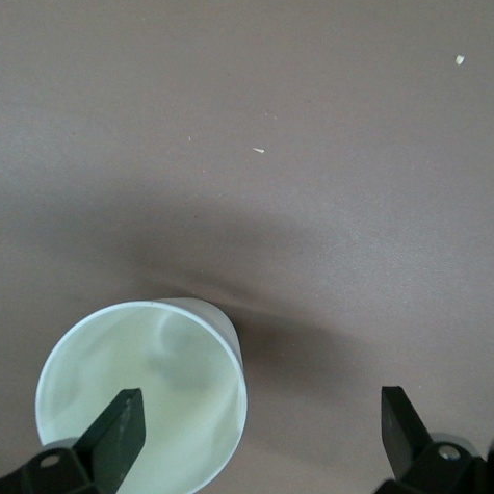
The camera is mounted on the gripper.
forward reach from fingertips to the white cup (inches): 2.3
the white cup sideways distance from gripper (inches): left 2.1
